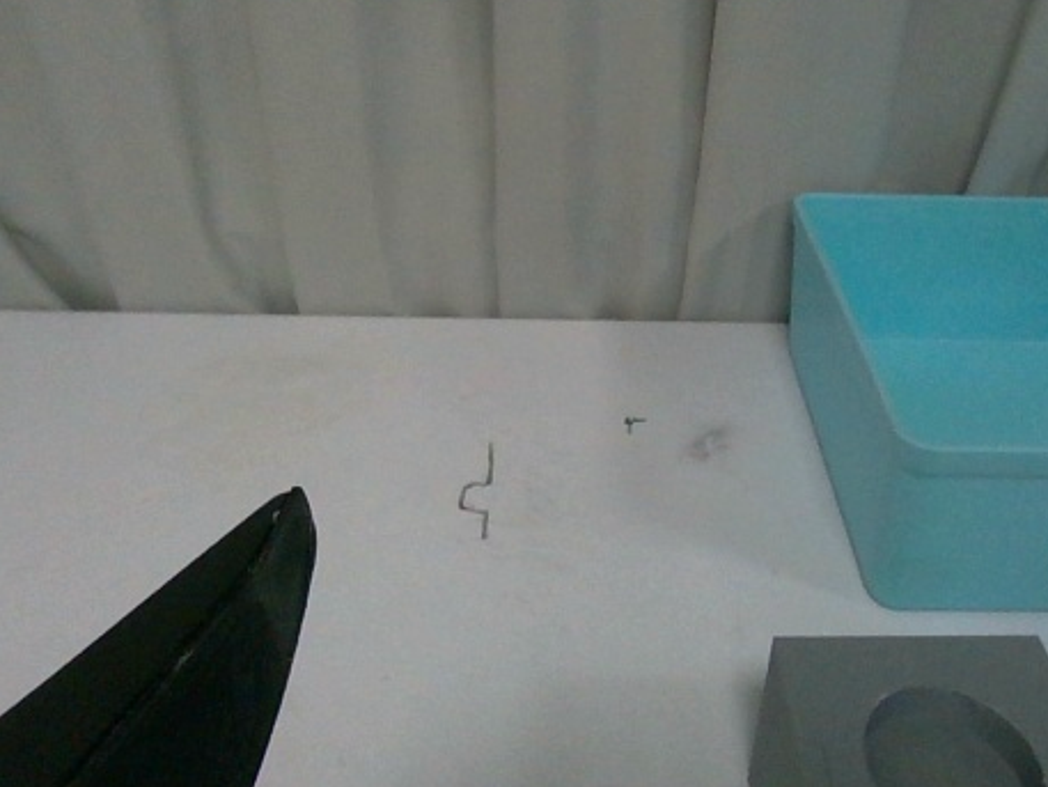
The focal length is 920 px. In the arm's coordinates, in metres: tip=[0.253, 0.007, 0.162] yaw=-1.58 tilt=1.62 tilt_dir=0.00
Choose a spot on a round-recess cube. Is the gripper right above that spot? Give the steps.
Round-recess cube: at (943, 769)
Spot straight below the gripper: below the image
Error right in the image ~ 0.107 m
Error up in the image ~ 0.100 m
Image right, in the arm's axes = (cos(yaw), sin(yaw)) = (cos(-1.58), sin(-1.58)) = (-0.009, -1.000)
Image up, in the arm's axes = (-sin(yaw), cos(yaw)) = (1.000, -0.009)
Move = error right * image right + error up * image up = 0.107 * (-0.009, -1.000) + 0.100 * (1.000, -0.009) = (0.099, -0.108) m
Target = tip + move = (0.253, 0.007) + (0.099, -0.108) = (0.352, -0.101) m
Length of the move = sqrt(0.099**2 + (-0.108)**2) = 0.147 m
Lined up (within 0.02 m)? 0.147 >= 0.02, so no
